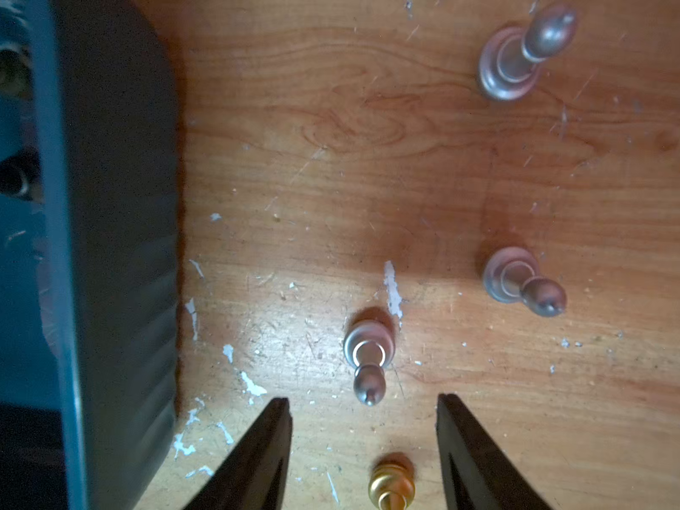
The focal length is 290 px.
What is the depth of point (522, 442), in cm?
15.7
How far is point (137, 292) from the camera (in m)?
0.106
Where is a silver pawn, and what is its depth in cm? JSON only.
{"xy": [367, 353], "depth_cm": 13.2}
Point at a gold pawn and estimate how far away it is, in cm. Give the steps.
Position in the image: (390, 486)
Endpoints: (369, 485), (414, 485)
Apparent size = 414 - 369 = 45 px
Actual size ≈ 2.5 cm
Distance from the camera = focal length * actual size / apparent size = 290 * 2.5 / 45 = 16.1 cm
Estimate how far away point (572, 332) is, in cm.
14.4
